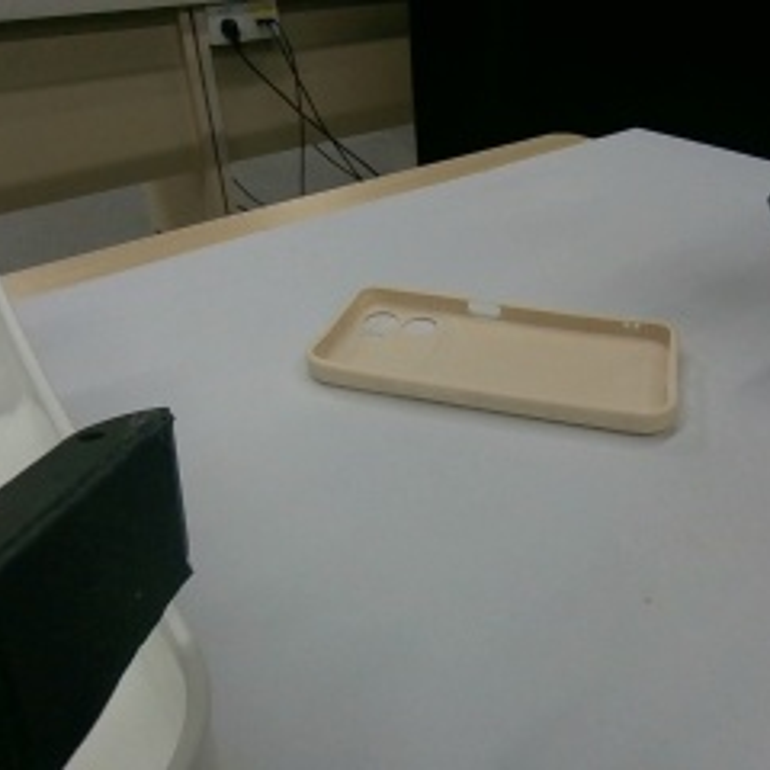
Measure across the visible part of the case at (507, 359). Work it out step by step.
True size: about 17.5 cm
Endpoints: (321, 335), (677, 382)
Size in pixels = sqrt((677 - 321)^2 + (382 - 335)^2) = 359 px
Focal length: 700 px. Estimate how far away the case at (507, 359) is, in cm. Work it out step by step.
Distance = focal length * true size / size in pixels = 700 * 17.5 / 359 = 34.1 cm
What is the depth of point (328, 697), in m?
0.196
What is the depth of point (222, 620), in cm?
21.7
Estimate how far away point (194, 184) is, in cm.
176.7
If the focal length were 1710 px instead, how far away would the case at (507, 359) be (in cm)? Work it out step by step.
Distance = focal length * true size / size in pixels = 1710 * 17.5 / 359 = 83.4 cm
